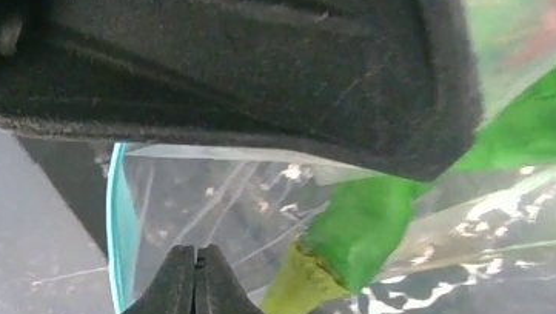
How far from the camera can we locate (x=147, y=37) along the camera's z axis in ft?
0.288

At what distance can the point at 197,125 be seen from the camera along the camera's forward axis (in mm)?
92

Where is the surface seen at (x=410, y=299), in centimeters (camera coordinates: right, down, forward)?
(6.9, 7.6, 36.3)

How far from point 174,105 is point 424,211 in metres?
0.266

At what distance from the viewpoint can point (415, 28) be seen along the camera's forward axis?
90mm

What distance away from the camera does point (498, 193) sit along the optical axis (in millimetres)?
321

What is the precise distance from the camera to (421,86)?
9.7 cm

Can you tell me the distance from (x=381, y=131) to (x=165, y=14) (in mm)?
38

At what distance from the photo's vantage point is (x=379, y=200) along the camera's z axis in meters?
0.171

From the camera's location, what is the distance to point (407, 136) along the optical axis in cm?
10.5

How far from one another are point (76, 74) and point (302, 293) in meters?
0.096

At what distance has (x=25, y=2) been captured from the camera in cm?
8.1

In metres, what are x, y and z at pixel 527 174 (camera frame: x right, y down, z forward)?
(0.110, 0.008, 0.311)

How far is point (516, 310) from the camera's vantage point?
1.099 ft

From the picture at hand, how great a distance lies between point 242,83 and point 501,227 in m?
0.260

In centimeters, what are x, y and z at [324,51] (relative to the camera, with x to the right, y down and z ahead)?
(0.6, -1.4, 9.2)
